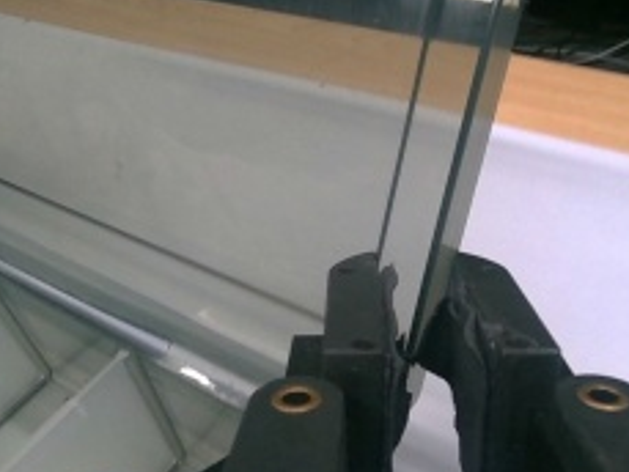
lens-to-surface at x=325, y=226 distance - 109 mm
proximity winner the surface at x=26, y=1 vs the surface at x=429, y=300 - the surface at x=429, y=300
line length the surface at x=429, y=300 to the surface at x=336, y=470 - 41 mm
